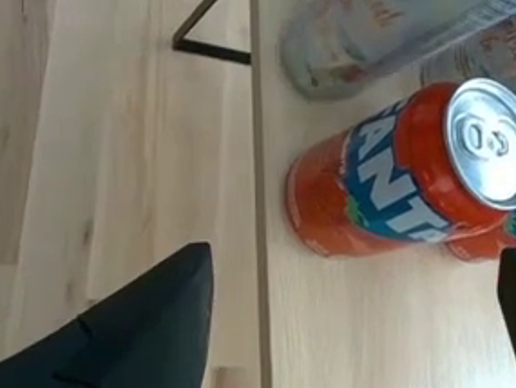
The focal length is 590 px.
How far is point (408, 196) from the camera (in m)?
0.23
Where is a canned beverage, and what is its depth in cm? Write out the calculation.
Location: (417, 178)
Edge pixels: (394, 106), (428, 241)
Size in pixels = √((428 - 394)² + (241 - 106)²) = 139 px
Actual size ≈ 5.8 cm
Depth = focal length · actual size / size in pixels = 590 · 5.8 / 139 = 24.6 cm
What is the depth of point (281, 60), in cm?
33.9
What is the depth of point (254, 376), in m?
0.44
